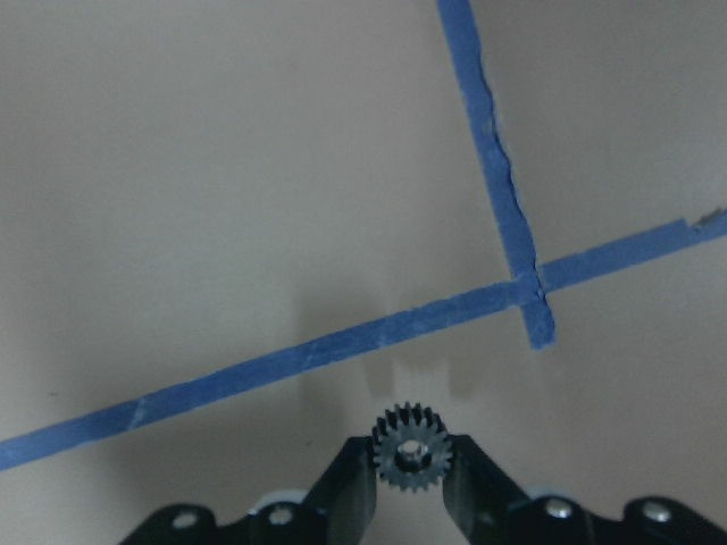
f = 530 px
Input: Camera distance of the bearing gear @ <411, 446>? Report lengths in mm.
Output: Its depth is about 144 mm.
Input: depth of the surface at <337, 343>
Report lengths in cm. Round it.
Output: Around 18 cm.
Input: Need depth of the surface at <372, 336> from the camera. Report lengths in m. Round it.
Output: The depth is 0.18 m.
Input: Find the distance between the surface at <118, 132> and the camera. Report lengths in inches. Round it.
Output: I'd estimate 7 in.
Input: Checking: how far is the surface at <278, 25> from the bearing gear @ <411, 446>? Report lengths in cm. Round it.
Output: I'd say 13 cm.
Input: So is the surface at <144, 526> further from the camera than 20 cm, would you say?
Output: no
